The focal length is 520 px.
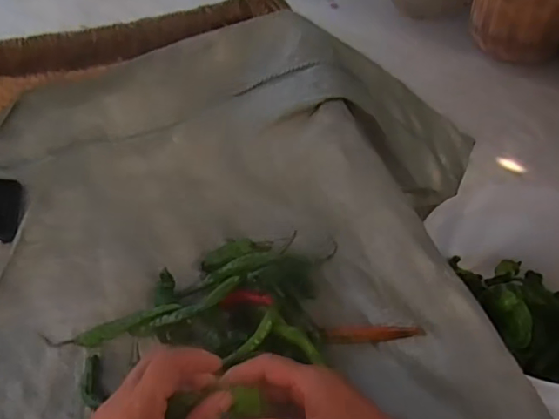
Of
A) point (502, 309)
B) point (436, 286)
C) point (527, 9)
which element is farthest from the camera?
point (527, 9)

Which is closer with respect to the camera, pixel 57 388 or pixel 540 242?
pixel 57 388

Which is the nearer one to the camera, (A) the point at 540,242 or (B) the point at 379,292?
(B) the point at 379,292

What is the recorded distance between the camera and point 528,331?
57.8cm

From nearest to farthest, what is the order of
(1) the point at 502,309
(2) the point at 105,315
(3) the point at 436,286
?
(3) the point at 436,286 → (2) the point at 105,315 → (1) the point at 502,309

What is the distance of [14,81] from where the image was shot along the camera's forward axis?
1.977ft

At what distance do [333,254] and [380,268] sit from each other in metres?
0.06

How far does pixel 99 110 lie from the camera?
62.9 cm

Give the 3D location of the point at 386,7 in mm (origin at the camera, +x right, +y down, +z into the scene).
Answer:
(392, -743, 1903)

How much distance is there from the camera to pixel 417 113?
0.68m

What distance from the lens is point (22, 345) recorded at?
1.554 feet

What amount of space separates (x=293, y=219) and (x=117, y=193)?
0.21 metres

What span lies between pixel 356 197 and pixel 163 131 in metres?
0.28

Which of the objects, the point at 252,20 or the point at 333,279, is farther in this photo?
the point at 252,20

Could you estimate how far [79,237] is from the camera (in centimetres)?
55.0

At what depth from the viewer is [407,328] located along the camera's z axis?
1.482 feet

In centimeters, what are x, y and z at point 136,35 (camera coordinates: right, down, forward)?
(-16.9, -20.5, 60.9)

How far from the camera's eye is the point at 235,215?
578 millimetres

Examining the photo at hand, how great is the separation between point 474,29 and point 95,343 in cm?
160.5

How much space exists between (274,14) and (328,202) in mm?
250

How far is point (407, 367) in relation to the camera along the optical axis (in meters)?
0.44

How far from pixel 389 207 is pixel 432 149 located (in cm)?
22.1

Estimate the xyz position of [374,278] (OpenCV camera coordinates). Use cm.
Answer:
(8.8, 6.3, 47.6)
